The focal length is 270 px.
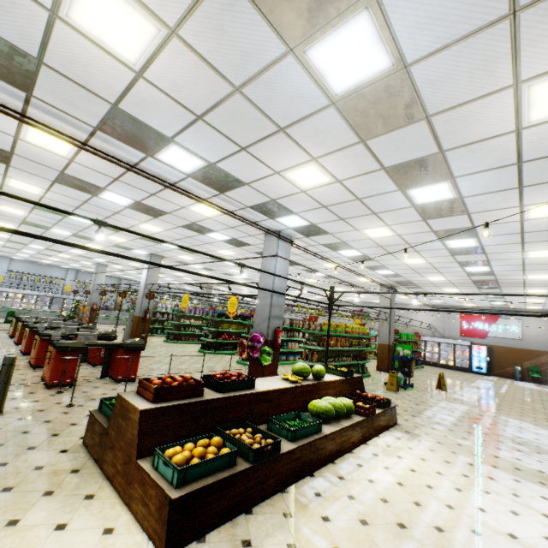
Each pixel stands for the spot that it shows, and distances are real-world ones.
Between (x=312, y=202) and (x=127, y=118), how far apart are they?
399 cm

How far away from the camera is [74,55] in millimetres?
3307

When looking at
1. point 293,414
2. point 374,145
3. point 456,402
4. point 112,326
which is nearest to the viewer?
point 374,145

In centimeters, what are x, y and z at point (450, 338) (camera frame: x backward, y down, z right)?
(-2225, 525, 1436)

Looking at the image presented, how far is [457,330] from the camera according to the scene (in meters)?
22.0

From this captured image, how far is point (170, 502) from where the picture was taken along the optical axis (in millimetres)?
2504

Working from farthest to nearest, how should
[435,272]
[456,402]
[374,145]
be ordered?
[435,272] → [456,402] → [374,145]

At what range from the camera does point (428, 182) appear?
202 inches

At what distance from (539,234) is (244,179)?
738 centimetres

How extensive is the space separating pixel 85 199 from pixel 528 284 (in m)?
17.6

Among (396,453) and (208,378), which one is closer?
(208,378)

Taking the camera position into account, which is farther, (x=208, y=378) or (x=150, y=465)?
(x=208, y=378)

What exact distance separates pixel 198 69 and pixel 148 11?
690mm

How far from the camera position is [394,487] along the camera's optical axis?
12.9ft

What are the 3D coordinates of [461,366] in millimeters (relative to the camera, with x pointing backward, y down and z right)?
(-20656, 7004, 14169)

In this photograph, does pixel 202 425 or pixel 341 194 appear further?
pixel 341 194

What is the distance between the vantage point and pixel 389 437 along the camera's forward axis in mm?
5777

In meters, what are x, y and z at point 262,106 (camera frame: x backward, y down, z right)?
(-3.77, -2.30, -0.16)

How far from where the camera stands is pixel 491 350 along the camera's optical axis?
2044 cm

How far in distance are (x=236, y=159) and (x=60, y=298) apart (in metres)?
30.5

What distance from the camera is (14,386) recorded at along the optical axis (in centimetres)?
625

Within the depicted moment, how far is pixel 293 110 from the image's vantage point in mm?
3762

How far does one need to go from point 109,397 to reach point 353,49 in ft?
18.9
